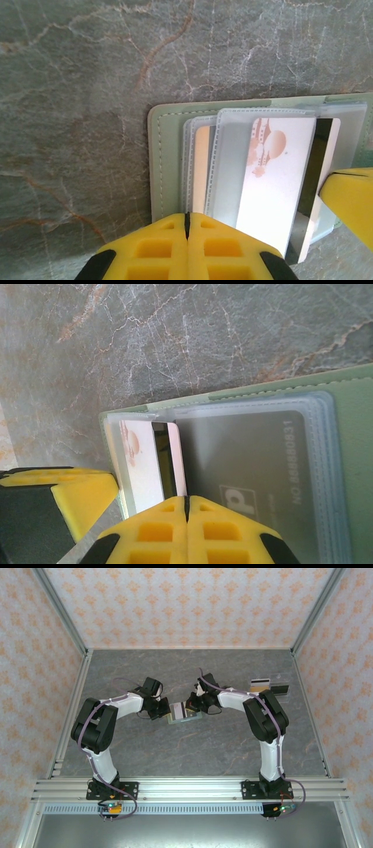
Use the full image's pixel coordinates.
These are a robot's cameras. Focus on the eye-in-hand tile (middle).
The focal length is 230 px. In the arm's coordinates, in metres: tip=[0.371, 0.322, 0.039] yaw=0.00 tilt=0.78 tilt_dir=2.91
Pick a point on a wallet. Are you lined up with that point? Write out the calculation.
Wallet: pixel (355, 430)
Going straight down, the gripper lands at: (205, 497)
Error right in the picture ≈ 0.047 m
Error up in the picture ≈ 0.040 m
Picture right, in the arm's axes = (cos(yaw), sin(yaw)) = (cos(0.00), sin(0.00)) = (1.000, 0.000)
Picture up, in the arm's axes = (-sin(yaw), cos(yaw)) = (0.000, 1.000)
Move = error right × picture right + error up × picture up = 0.047 × (1.000, 0.000) + 0.040 × (0.000, 1.000) = (0.047, 0.040) m
New position = tip + move = (0.371, 0.322) + (0.047, 0.040) = (0.418, 0.362) m
Length of the move = √(0.047² + 0.040²) = 0.062 m
Lined up (within 0.02 m)? 0.062 ≥ 0.02, so no
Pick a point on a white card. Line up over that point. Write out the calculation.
White card: pixel (143, 458)
Going straight down, the gripper lands at: (205, 497)
Error right in the picture ≈ -0.037 m
Error up in the picture ≈ 0.009 m
Picture right, in the arm's axes = (cos(yaw), sin(yaw)) = (cos(0.00), sin(0.00)) = (1.000, 0.000)
Picture up, in the arm's axes = (-sin(yaw), cos(yaw)) = (0.000, 1.000)
Move = error right × picture right + error up × picture up = -0.037 × (1.000, 0.000) + 0.009 × (0.000, 1.000) = (-0.037, 0.009) m
New position = tip + move = (0.371, 0.322) + (-0.037, 0.009) = (0.334, 0.331) m
Length of the move = √((-0.037)² + 0.009²) = 0.038 m
Already lined up (within 0.02 m)? 0.038 ≥ 0.02, so no
